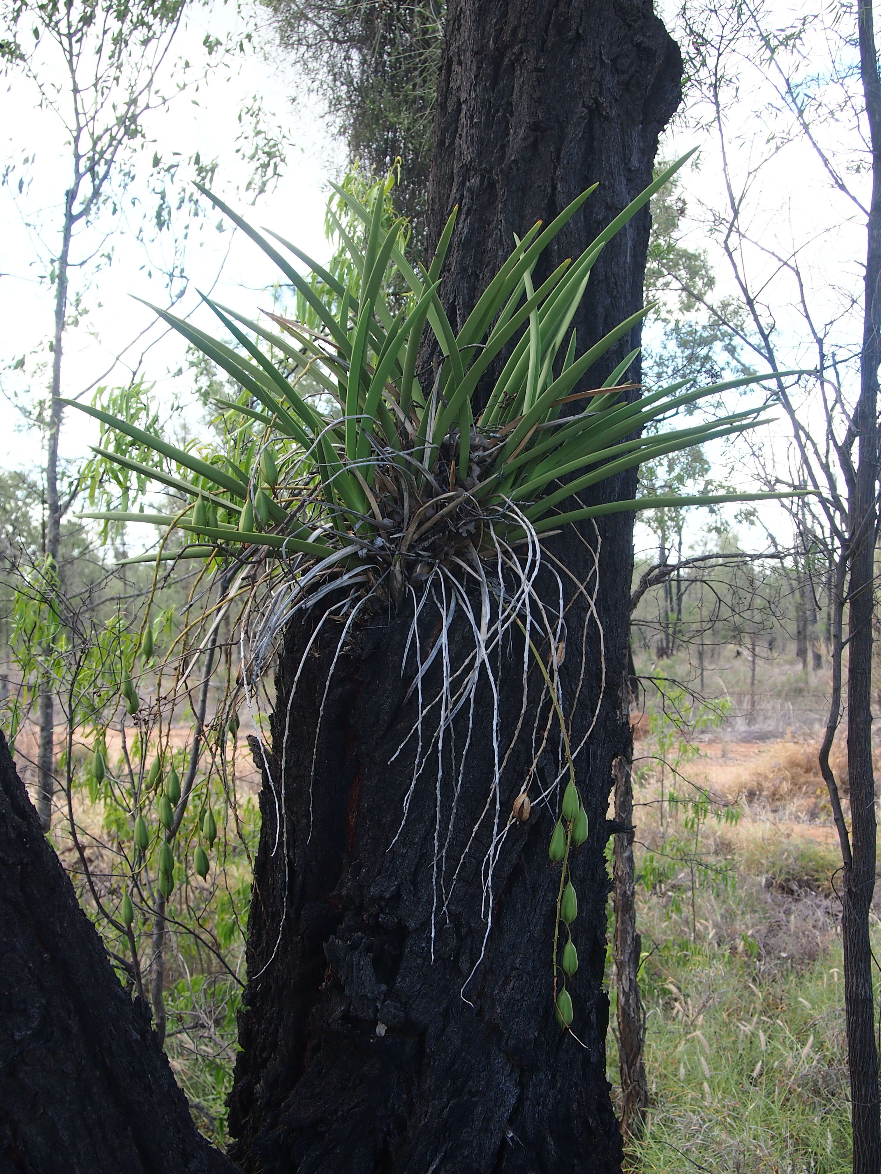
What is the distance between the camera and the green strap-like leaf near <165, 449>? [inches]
Roughly 40.6 in from the viewpoint.
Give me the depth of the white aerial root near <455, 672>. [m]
Maybe 1.049 m.
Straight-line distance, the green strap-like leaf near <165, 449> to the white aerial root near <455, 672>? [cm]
They're about 41.2 cm apart.
